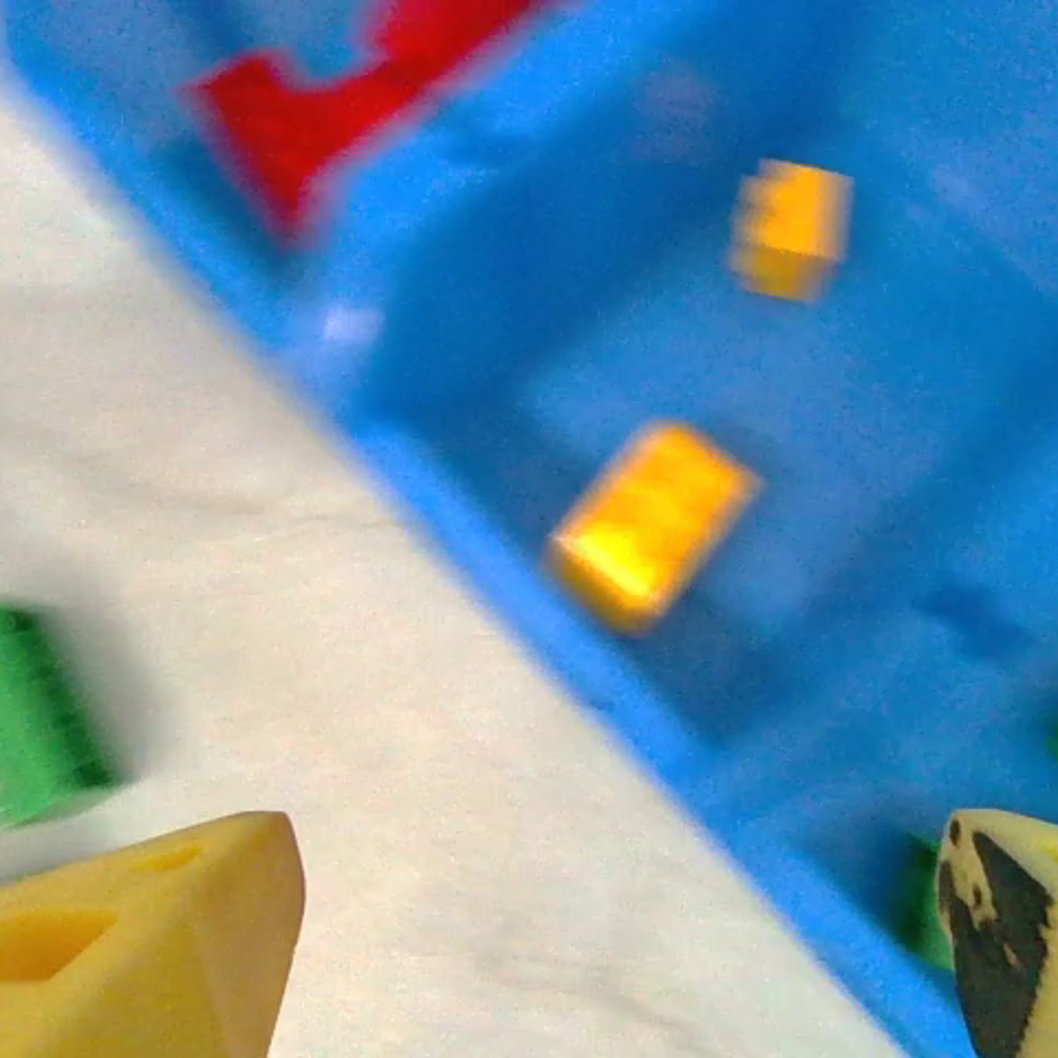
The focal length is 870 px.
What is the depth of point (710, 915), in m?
0.263
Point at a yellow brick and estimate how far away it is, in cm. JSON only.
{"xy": [794, 210], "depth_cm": 28.0}
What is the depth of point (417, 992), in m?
0.254
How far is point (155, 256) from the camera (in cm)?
30.3
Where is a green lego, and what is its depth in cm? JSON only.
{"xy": [38, 750], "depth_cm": 23.5}
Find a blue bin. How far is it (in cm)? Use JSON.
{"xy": [1052, 362], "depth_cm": 30.3}
